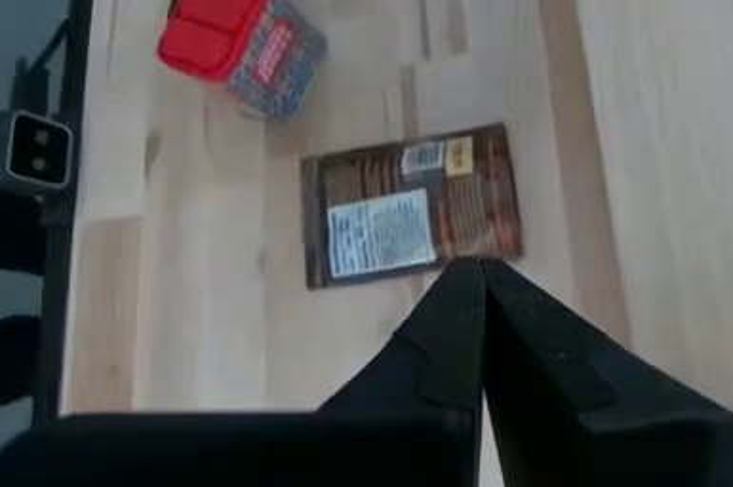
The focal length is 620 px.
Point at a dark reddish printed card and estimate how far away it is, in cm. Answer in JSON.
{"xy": [408, 202], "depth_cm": 34.2}
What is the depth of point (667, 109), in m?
0.19
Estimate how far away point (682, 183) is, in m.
0.18
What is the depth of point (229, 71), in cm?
31.7
